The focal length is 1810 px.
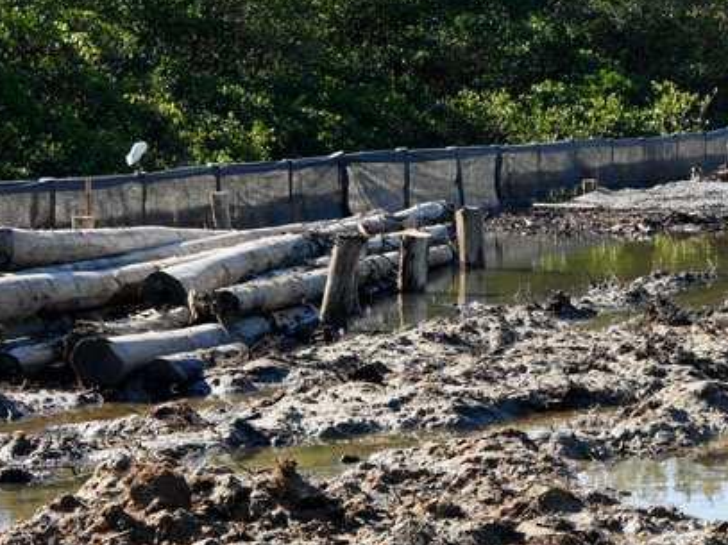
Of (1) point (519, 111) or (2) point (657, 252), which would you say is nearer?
(2) point (657, 252)

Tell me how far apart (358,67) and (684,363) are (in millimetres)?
33779

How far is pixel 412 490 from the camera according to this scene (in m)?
11.2

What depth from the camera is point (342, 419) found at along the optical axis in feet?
45.9

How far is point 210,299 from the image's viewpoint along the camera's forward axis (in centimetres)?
1840

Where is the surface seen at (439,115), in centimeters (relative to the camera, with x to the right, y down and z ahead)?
(196, -410, 4705)

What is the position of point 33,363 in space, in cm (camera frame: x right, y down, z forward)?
(-290, 80, 1621)

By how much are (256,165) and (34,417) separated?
12119 mm

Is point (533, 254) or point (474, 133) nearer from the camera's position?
point (533, 254)

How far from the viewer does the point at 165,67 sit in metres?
39.7

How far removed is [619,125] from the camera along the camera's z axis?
48.2 metres

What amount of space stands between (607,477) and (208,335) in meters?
6.45

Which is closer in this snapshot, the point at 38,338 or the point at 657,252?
the point at 38,338

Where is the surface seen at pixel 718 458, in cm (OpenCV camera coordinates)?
(248, 131, 1252)

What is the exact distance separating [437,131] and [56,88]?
13.2m

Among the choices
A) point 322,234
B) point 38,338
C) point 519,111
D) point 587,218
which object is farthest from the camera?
point 519,111

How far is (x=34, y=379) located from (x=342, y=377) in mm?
2731

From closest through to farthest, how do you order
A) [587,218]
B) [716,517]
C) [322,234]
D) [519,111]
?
[716,517] → [322,234] → [587,218] → [519,111]

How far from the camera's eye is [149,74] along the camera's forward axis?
3905cm

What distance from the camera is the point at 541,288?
23.0 meters

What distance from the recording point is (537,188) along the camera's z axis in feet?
120

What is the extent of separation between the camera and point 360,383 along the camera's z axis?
50.6 ft

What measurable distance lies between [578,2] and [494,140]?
11538 millimetres
